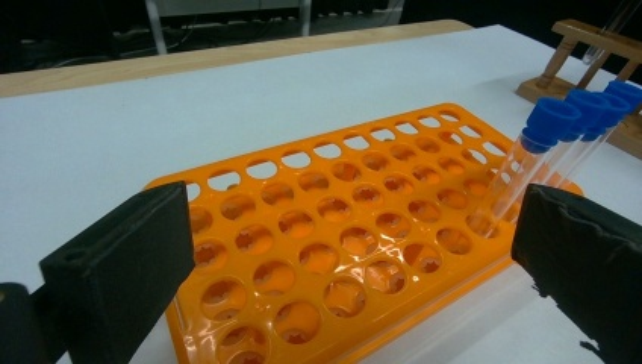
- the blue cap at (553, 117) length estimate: 2.3 cm
